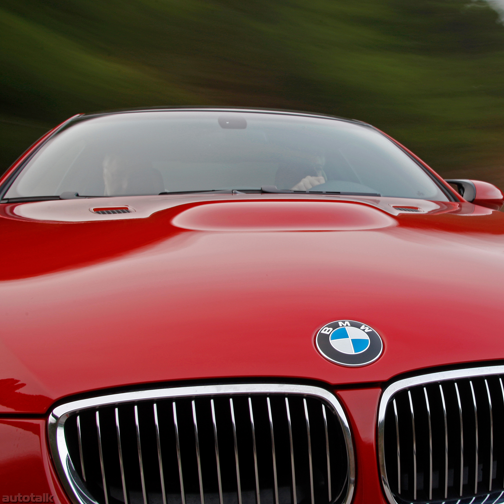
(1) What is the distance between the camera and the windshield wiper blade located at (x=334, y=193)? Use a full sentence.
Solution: Relative to the camera, the windshield wiper blade located at (x=334, y=193) sits at a depth of 3.00m.
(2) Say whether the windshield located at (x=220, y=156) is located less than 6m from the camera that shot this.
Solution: Yep.
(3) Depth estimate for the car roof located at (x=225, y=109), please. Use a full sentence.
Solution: The estimated depth of the car roof located at (x=225, y=109) from the camera is 3.38m.
